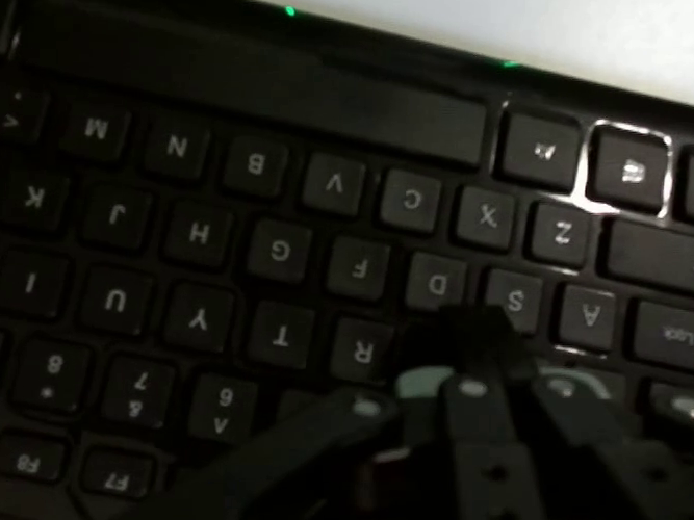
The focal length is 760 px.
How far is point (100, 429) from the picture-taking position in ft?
0.54

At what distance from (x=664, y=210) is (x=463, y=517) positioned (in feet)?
0.43

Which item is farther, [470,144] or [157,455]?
[470,144]

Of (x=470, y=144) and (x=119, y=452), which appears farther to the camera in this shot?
(x=470, y=144)

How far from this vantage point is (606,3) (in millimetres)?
216

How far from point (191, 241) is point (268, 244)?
0.02 meters

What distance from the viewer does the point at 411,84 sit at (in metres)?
0.19

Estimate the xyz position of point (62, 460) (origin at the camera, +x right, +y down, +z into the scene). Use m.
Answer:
(-0.061, 0.043, 0.162)

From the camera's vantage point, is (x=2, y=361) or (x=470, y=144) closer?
(x=2, y=361)

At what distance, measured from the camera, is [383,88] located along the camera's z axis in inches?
7.38

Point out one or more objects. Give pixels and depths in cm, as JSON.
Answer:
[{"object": "keyboard", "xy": [198, 232], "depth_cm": 17.5}]

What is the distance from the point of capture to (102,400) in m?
0.17

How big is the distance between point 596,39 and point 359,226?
0.09m

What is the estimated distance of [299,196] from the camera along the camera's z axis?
180mm

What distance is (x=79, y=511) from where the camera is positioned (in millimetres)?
163

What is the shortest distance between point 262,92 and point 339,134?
2.1 centimetres

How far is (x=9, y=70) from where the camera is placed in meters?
0.18

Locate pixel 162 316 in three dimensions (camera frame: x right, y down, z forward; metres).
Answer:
(-0.042, 0.013, 0.172)
